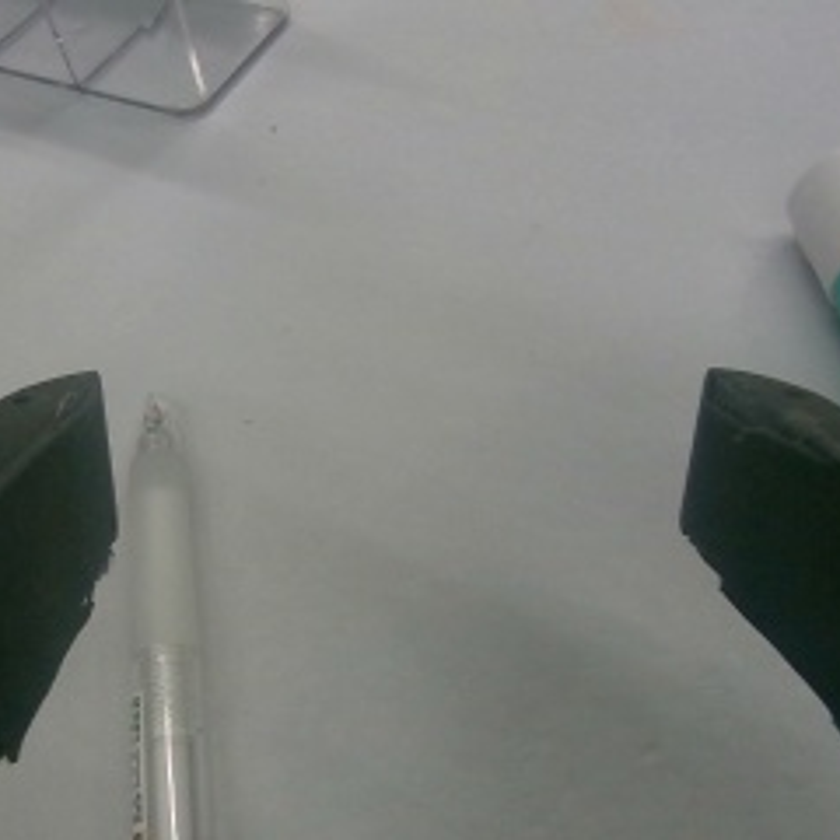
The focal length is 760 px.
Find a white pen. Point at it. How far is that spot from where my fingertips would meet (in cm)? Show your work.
Where the fingertips would meet: pixel (405, 464), depth: about 11.2 cm
White pen: pixel (173, 806), depth: about 11.5 cm
Forward = object depth - fingertip depth = 11.5 - 11.2 = 0.3 cm
Right of the fingertips: about -3.5 cm
Down from the fingertips: about 5.2 cm
Total distance = sqrt(forward^2 + right^2 + down^2) = sqrt(0.3^2 + (-3.5)^2 + 5.2^2) = 6.3 cm
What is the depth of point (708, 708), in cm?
12.1
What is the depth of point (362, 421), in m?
0.157
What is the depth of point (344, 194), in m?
0.195
